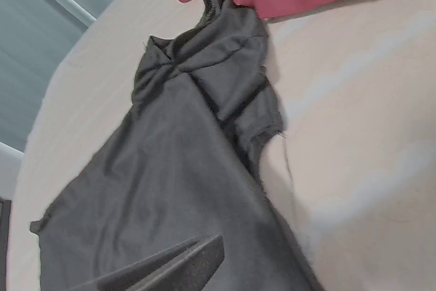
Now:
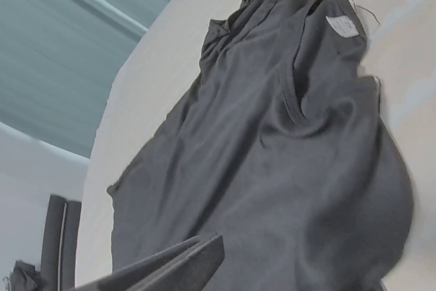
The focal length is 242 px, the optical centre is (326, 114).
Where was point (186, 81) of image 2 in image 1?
[105, 131]
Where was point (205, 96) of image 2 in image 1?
[118, 184]
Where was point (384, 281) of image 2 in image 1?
out of view
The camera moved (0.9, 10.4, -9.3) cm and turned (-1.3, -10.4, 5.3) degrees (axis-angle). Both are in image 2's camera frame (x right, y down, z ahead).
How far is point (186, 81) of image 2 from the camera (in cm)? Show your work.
Same point in image 1: (105, 131)
Lens distortion: too large to triangulate
Estimated depth ≈ 40.7 cm
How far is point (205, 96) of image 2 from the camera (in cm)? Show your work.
Same point in image 1: (118, 184)
Lens distortion: too large to triangulate
Estimated depth ≈ 30.9 cm
